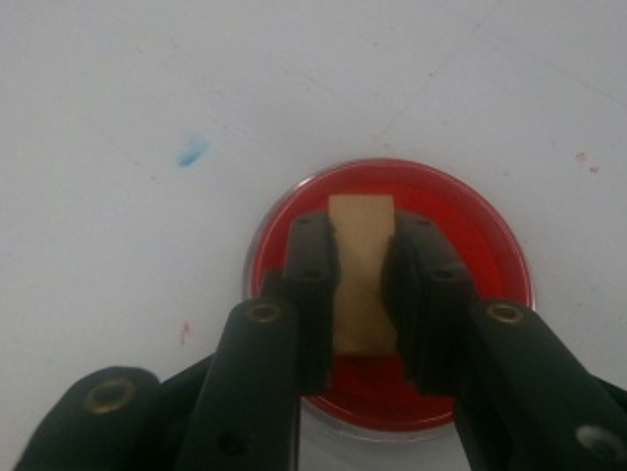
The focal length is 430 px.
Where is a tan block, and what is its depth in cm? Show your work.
Location: (361, 269)
Edges: (361, 194), (363, 355)
Apparent span = √((363 - 361)² + (355 - 194)²) = 161 px
True span ≈ 3.7 cm
Depth = focal length · true span / apparent span = 430 · 3.7 / 161 = 9.9 cm
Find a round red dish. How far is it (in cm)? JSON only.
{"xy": [486, 258], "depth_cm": 11.9}
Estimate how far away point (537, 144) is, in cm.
15.2
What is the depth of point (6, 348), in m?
0.12
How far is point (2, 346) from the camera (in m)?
0.12
